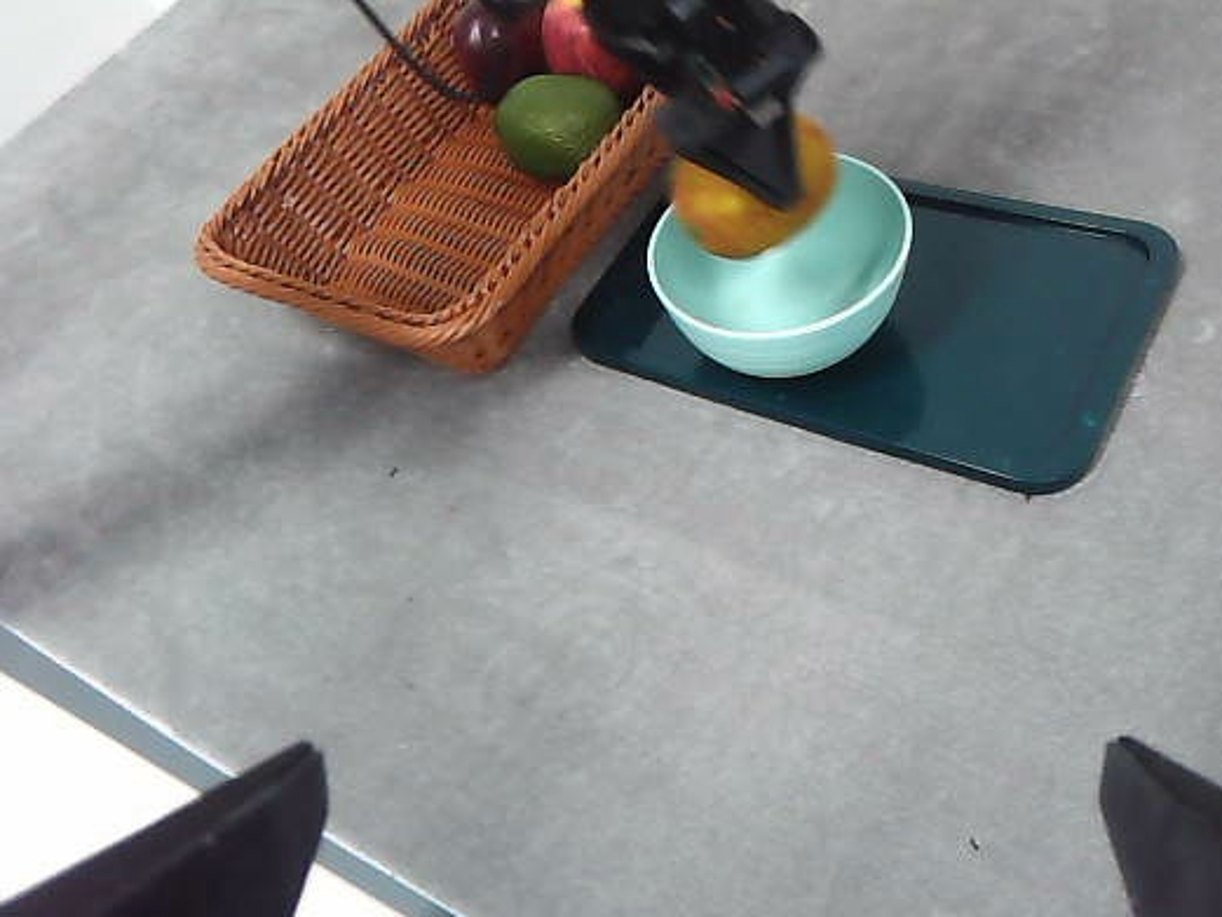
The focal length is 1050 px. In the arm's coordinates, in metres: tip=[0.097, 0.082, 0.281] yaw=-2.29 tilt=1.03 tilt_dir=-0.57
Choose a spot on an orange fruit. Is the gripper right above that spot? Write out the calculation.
Orange fruit: at (747, 193)
Where the gripper would land: below the picture
Gap right in the picture ≈ -0.023 m
Gap up in the picture ≈ 0.320 m
Picture right, in the arm's axes = (cos(yaw), sin(yaw)) = (cos(-2.29), sin(-2.29)) = (-0.659, -0.752)
Picture up, in the arm's axes = (-sin(yaw), cos(yaw)) = (0.752, -0.659)
Move = gap right × picture right + gap up × picture up = -0.023 × (-0.659, -0.752) + 0.320 × (0.752, -0.659) = (0.256, -0.194) m
Goal = tip + move = (0.097, 0.082) + (0.256, -0.194) = (0.353, -0.112) m
Length of the move = √(0.256² + (-0.194)²) = 0.321 m
Lined up (within 0.02 m)? 0.321 ≥ 0.02, so no
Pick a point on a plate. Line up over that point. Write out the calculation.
Plate: at (1014, 334)
Where the gripper would land: below the picture
Gap right in the picture ≈ 0.082 m
Gap up in the picture ≈ 0.314 m
Picture right, in the arm's axes = (cos(yaw), sin(yaw)) = (cos(-2.29), sin(-2.29)) = (-0.659, -0.752)
Picture up, in the arm's axes = (-sin(yaw), cos(yaw)) = (0.752, -0.659)
Move = gap right × picture right + gap up × picture up = 0.082 × (-0.659, -0.752) + 0.314 × (0.752, -0.659) = (0.182, -0.269) m
Goal = tip + move = (0.097, 0.082) + (0.182, -0.269) = (0.279, -0.187) m
Length of the move = √(0.182² + (-0.269)²) = 0.325 m
Lined up to begin with (within 0.02 m)? 0.325 ≥ 0.02, so no
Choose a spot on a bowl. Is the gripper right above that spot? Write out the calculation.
Bowl: at (803, 299)
Where the gripper would land: below the picture
Gap right in the picture ≈ -0.012 m
Gap up in the picture ≈ 0.347 m
Picture right, in the arm's axes = (cos(yaw), sin(yaw)) = (cos(-2.29), sin(-2.29)) = (-0.659, -0.752)
Picture up, in the arm's axes = (-sin(yaw), cos(yaw)) = (0.752, -0.659)
Move = gap right × picture right + gap up × picture up = -0.012 × (-0.659, -0.752) + 0.347 × (0.752, -0.659) = (0.269, -0.220) m
Goal = tip + move = (0.097, 0.082) + (0.269, -0.220) = (0.366, -0.138) m
Length of the move = √(0.269² + (-0.220)²) = 0.348 m
Lined up (within 0.02 m)? 0.348 ≥ 0.02, so no
